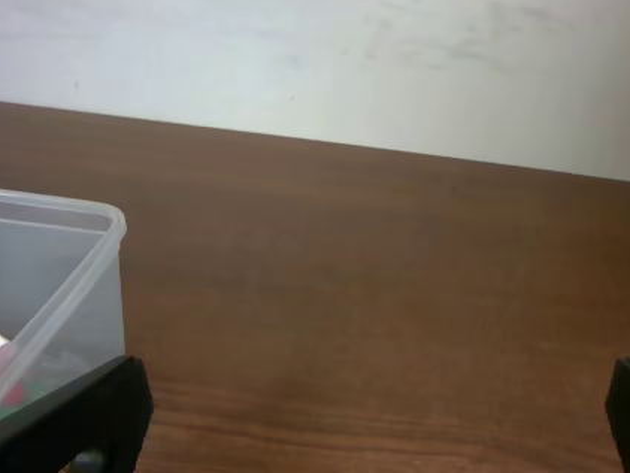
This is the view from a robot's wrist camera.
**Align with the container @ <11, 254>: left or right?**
Left

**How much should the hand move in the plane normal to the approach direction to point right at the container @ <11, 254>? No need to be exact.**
Left 0.21 m; down 0.07 m

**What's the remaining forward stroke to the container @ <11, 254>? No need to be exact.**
~0.16 m

